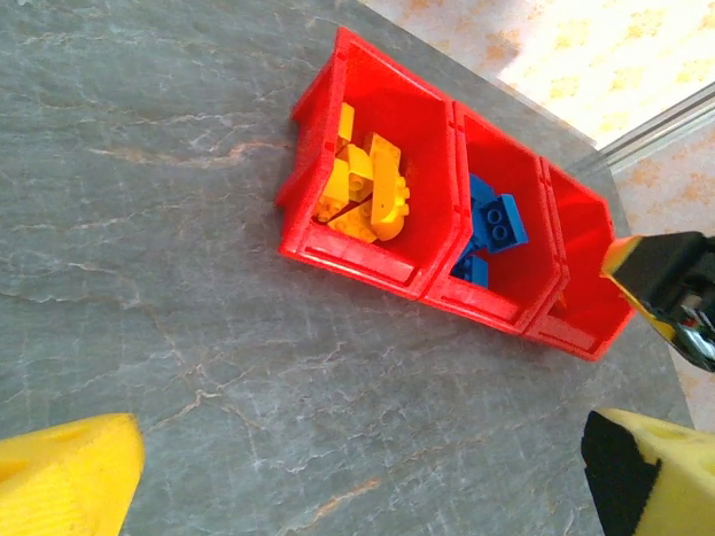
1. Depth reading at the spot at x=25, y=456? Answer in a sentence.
It's about 74 mm away.
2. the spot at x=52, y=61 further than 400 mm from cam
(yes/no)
No
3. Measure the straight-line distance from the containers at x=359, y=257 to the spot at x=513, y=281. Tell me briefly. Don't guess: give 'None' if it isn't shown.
About 177 mm apart.
